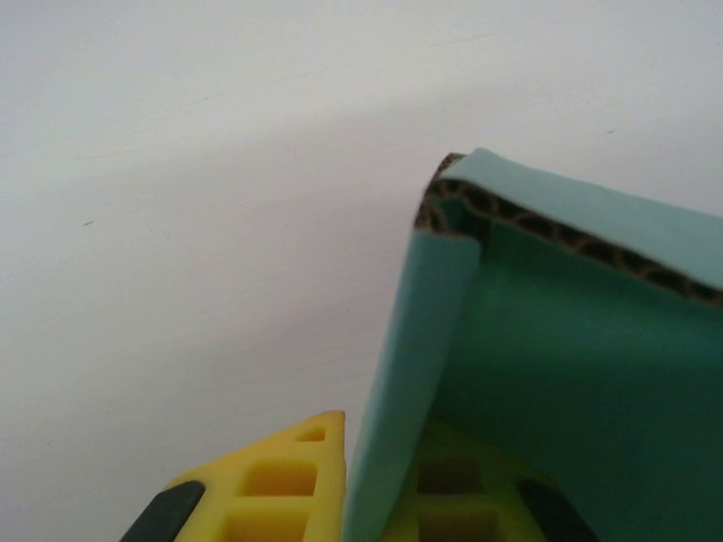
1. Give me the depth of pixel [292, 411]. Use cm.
12
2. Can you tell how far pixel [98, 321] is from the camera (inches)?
5
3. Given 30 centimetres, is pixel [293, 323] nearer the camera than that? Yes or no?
yes
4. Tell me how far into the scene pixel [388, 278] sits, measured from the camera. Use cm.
14
